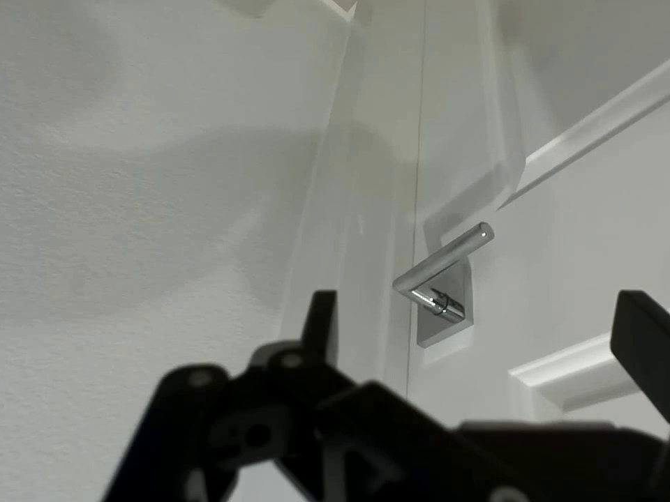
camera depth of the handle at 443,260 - 44 centimeters
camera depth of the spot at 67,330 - 49 centimeters
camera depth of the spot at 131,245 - 57 centimeters
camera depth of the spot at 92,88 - 62 centimeters
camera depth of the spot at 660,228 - 36 centimeters
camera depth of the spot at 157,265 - 57 centimeters
